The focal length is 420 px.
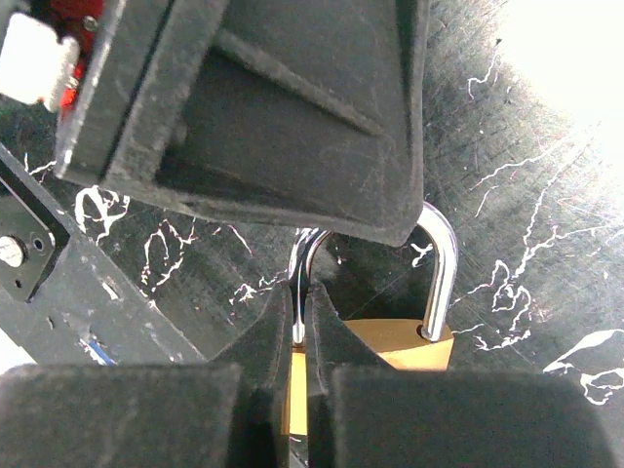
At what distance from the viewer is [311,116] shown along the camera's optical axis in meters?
0.08

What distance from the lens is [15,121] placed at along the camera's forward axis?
0.23 meters

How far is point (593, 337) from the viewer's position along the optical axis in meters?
0.15

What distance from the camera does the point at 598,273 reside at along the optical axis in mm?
148

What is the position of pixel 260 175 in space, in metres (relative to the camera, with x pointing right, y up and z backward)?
(-0.010, 0.011, -0.080)

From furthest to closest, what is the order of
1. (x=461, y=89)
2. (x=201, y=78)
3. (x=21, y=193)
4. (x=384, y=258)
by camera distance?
(x=21, y=193) → (x=384, y=258) → (x=461, y=89) → (x=201, y=78)

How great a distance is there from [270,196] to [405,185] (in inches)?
1.49

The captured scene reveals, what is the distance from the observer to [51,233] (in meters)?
0.24

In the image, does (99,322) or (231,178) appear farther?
(99,322)

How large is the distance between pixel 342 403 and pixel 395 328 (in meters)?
0.14

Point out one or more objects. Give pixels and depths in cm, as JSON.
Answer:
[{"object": "shackle", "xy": [439, 264], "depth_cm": 13.9}]

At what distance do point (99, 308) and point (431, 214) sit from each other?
20.9cm

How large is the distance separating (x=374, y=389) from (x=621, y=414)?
0.18 metres

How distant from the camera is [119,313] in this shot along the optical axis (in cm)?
24.5

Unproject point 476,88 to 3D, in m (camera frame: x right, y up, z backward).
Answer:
(0.056, 0.050, -0.144)

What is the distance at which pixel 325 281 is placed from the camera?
0.616 feet

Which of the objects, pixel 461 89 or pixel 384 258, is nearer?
pixel 461 89

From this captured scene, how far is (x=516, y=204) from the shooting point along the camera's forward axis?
0.15 metres
